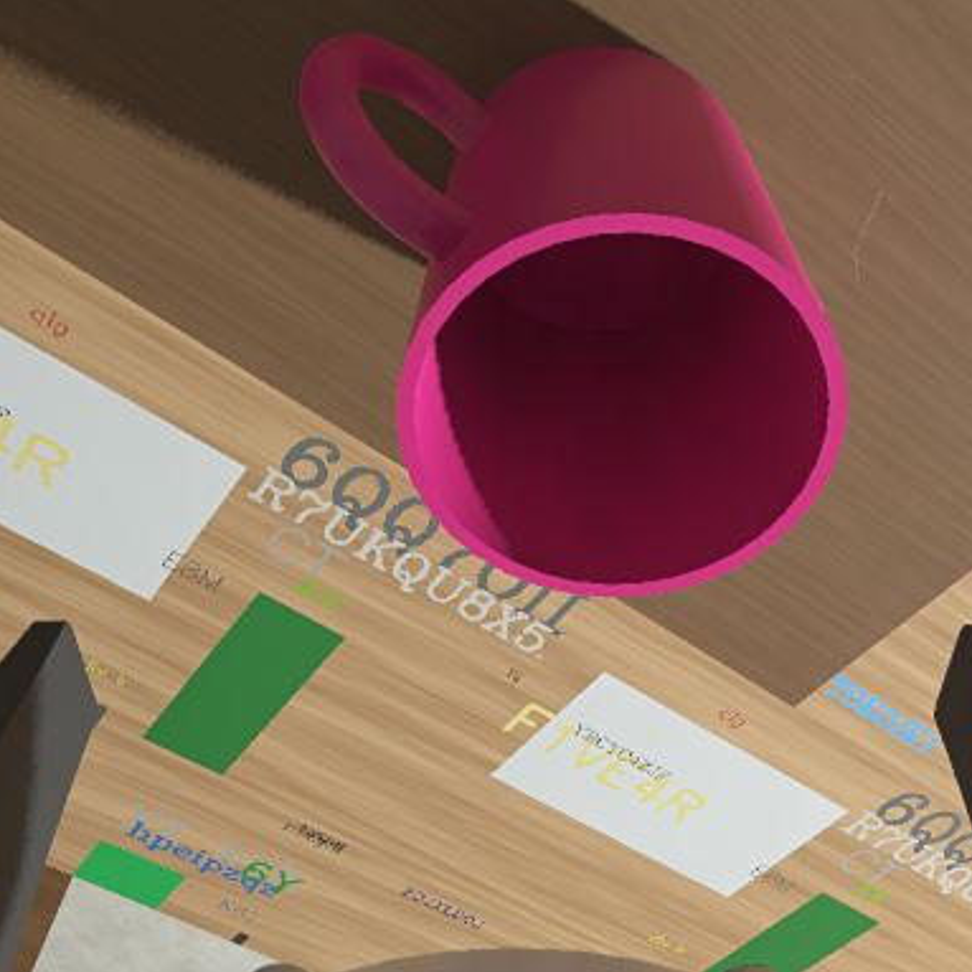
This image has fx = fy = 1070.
I want to know how far the mug is from the camera.
1: 15.4 in
2: 7.6 in
3: 10.9 in
4: 5.4 in
3
is the gripper right of the mug
1: No
2: Yes
1
Is pixel <267, 694> positioned to the left or right of the gripper in this frame?
1: right
2: left
2
To get my fingers lined up with pixel <288, 704>, which way and how far do I move sideways?
1: left by 3.1 in
2: right by 3.1 in
1
After a 9 in push forward along its pointing axis, is the end effector still shy of pixel <288, 704>?
1: Yes
2: No
2
what's the forward distance to pixel <282, 11> from the fingertips along the approach axis
1: 14.1 in
2: 3.1 in
3: 6.6 in
3
Within 2 in, is the end effector aimed at pixel <282, 11>?
1: Yes
2: No
2
